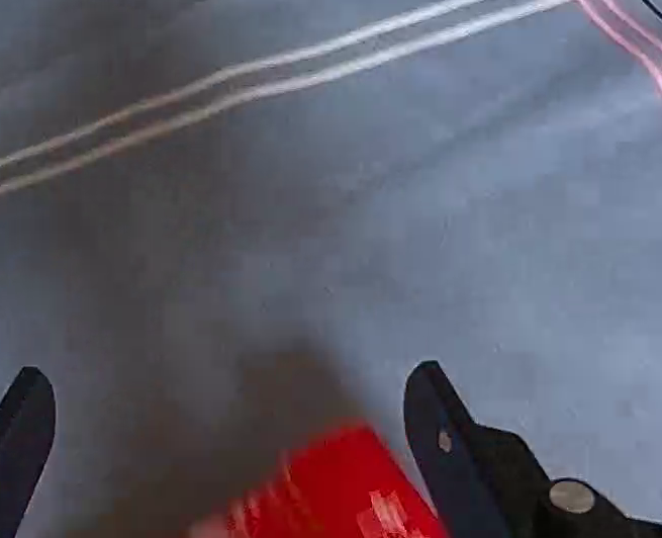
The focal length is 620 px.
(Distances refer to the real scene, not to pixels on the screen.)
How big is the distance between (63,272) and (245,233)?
6.0cm

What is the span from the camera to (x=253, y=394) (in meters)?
0.17

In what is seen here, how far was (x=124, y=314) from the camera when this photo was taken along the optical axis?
0.18m

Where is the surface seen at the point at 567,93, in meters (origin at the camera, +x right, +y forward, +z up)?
(0.090, 0.215, 0.063)

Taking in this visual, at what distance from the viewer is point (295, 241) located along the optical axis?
0.19 m

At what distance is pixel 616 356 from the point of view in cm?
17.5

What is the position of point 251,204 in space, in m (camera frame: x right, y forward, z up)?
(-0.025, 0.196, 0.020)

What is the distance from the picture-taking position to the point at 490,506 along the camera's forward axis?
0.08 meters

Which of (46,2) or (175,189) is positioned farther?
(46,2)

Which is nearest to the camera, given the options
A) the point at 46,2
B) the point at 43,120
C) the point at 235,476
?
the point at 235,476

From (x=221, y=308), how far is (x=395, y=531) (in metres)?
0.09

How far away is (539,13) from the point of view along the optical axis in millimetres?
232

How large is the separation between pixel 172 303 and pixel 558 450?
0.12 m

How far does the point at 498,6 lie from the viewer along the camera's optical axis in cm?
23.3

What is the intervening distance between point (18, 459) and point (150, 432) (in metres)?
0.07

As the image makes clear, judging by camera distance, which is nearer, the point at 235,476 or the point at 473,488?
the point at 473,488

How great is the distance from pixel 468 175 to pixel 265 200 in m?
0.07

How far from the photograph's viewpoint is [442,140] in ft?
0.68

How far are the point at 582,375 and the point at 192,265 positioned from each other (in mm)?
123

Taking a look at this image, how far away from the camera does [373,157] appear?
20.3cm

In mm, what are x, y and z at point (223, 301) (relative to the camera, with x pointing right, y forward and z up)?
(-31, 182, -10)

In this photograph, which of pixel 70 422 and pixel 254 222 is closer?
pixel 70 422

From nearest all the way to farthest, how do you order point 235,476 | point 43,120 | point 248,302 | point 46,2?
point 235,476 → point 248,302 → point 43,120 → point 46,2
